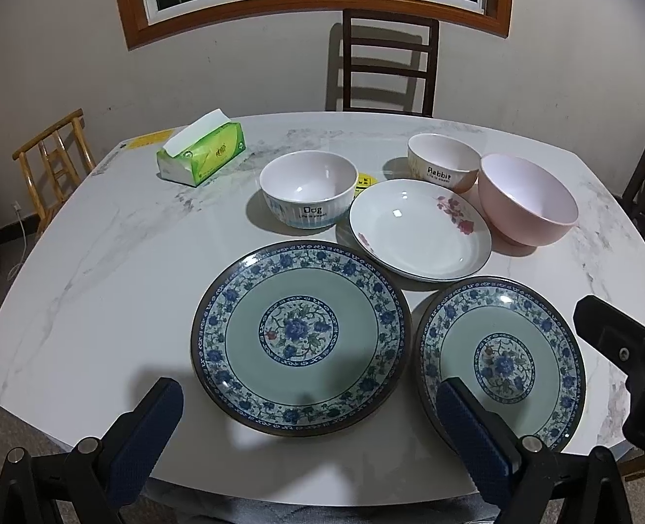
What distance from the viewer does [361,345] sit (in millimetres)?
260

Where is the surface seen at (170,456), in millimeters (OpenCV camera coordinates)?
(-130, 163, 194)

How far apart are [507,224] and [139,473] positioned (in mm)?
386

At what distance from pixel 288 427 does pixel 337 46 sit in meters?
1.221

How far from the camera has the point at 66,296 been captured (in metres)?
0.312

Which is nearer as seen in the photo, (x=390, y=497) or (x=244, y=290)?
(x=390, y=497)

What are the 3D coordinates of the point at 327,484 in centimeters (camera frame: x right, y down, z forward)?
(0.5, 16.9, 18.5)

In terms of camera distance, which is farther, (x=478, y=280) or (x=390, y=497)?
(x=478, y=280)

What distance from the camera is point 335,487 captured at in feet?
0.602

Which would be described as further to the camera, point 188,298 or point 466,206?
point 466,206

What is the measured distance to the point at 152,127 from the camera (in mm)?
1110

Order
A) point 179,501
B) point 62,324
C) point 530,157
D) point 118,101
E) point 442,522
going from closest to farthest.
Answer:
point 442,522, point 179,501, point 62,324, point 530,157, point 118,101

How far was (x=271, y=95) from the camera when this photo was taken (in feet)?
3.574

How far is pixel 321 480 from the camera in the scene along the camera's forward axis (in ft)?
0.616

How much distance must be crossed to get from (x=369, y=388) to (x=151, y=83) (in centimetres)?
136.4

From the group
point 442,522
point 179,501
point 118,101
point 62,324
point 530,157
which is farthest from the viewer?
point 118,101

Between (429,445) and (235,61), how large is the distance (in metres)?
1.281

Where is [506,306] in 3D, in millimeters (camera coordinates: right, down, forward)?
(197, 43, 278)

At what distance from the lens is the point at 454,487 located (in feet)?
0.577

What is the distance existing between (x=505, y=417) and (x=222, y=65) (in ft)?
4.312

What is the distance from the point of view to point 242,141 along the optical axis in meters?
0.504

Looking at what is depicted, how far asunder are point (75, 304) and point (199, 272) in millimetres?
193

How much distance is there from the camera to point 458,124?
2.062 ft
